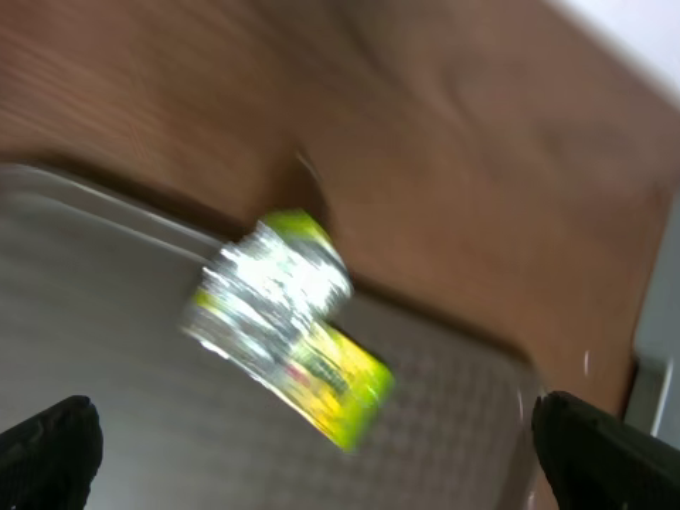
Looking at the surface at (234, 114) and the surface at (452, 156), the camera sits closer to the surface at (234, 114).
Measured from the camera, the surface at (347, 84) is 297 mm away.
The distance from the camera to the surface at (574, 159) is 385 mm.
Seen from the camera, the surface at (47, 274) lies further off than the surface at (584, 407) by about 141 mm.
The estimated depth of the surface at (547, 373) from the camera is 377 mm.
